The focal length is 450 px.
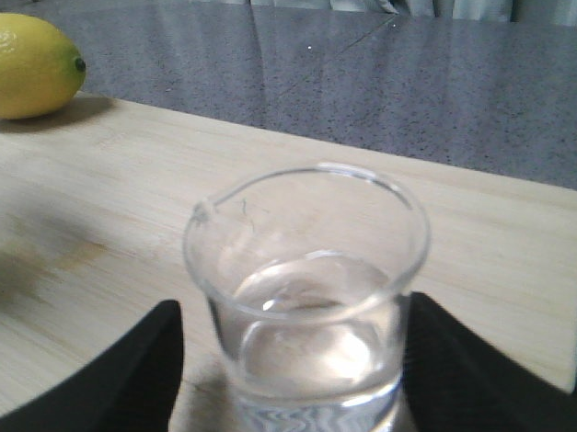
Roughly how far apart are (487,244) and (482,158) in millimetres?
101

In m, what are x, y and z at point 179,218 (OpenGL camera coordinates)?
(-0.047, -0.001, -0.197)

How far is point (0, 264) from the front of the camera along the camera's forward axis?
18.0 cm

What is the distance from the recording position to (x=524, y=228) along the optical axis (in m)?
0.173

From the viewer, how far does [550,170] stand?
237 mm

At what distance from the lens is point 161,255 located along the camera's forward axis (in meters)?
0.178

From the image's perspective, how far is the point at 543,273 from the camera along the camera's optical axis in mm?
153

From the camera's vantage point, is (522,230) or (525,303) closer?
(525,303)

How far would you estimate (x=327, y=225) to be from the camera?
0.185m

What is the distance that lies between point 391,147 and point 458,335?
0.626 feet

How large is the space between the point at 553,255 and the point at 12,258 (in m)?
0.205

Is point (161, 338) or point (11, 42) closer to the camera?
point (161, 338)

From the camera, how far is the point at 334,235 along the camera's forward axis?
7.04 inches

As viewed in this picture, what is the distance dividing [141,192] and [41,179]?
5.6cm

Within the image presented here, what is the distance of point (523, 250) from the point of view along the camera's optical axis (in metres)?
0.163

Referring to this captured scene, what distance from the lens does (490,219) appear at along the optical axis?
17.9 centimetres

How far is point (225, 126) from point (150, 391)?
0.194m

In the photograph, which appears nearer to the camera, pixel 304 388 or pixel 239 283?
pixel 304 388

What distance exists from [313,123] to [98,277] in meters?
0.178

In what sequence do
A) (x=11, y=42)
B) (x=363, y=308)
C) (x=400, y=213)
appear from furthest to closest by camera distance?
(x=11, y=42)
(x=400, y=213)
(x=363, y=308)

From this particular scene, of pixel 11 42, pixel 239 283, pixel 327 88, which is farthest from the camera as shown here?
pixel 327 88

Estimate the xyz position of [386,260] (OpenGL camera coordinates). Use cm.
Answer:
(3.5, -1.6, -16.4)

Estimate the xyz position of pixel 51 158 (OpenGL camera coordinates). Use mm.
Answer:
(-127, 31, -245)
